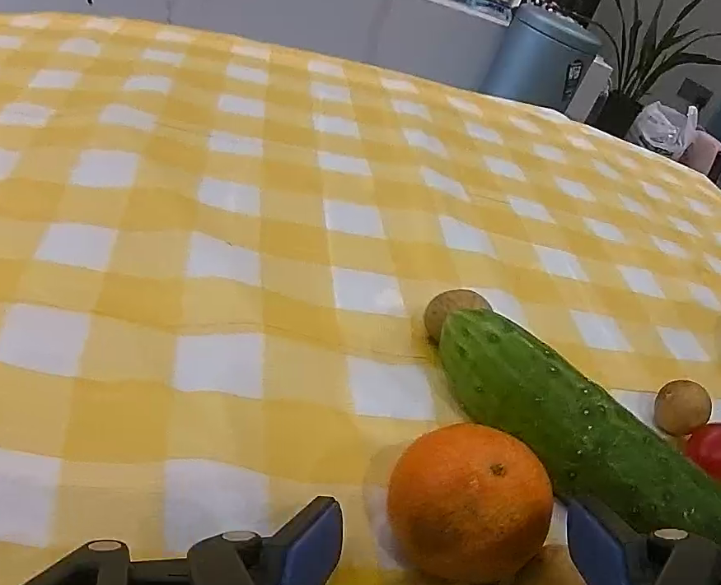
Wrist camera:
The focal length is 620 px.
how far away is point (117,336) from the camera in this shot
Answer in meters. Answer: 0.20
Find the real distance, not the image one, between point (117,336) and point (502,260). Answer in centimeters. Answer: 20
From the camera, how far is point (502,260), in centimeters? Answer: 32
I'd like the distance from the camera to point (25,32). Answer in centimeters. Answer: 38
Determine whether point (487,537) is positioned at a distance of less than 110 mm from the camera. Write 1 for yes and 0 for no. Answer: 0
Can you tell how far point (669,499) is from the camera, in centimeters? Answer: 17
